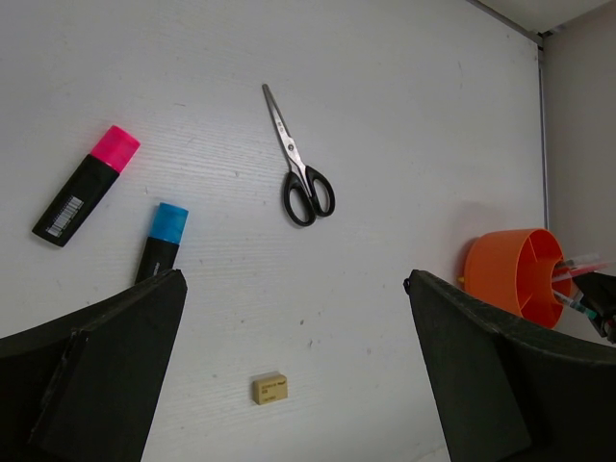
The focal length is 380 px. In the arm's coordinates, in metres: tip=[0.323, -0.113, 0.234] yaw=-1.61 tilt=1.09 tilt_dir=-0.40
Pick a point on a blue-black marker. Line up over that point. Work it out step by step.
Blue-black marker: pixel (161, 249)
Where the gripper would land: (166, 274)
Error right in the picture ≈ -0.009 m
Error up in the picture ≈ 0.021 m
Picture right, in the arm's axes = (cos(yaw), sin(yaw)) = (cos(-1.61), sin(-1.61)) = (-0.039, -0.999)
Picture up, in the arm's axes = (-sin(yaw), cos(yaw)) = (0.999, -0.039)
Move = error right × picture right + error up × picture up = -0.009 × (-0.039, -0.999) + 0.021 × (0.999, -0.039) = (0.021, 0.008) m
Target = tip + move = (0.323, -0.113) + (0.021, 0.008) = (0.344, -0.105) m
Distance to move = √(0.021² + 0.008²) = 0.022 m
Lined up before moving (within 0.02 m)? 0.022 ≥ 0.02, so no
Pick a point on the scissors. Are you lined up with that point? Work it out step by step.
Scissors: pixel (302, 177)
Where the gripper would land: (166, 274)
Error right in the picture ≈ 0.139 m
Error up in the picture ≈ 0.104 m
Picture right, in the arm's axes = (cos(yaw), sin(yaw)) = (cos(-1.61), sin(-1.61)) = (-0.039, -0.999)
Picture up, in the arm's axes = (-sin(yaw), cos(yaw)) = (0.999, -0.039)
Move = error right × picture right + error up × picture up = 0.139 × (-0.039, -0.999) + 0.104 × (0.999, -0.039) = (0.098, -0.143) m
Target = tip + move = (0.323, -0.113) + (0.098, -0.143) = (0.421, -0.256) m
Distance to move = √(0.098² + (-0.143)²) = 0.173 m
Lined up (within 0.02 m)? 0.173 ≥ 0.02, so no
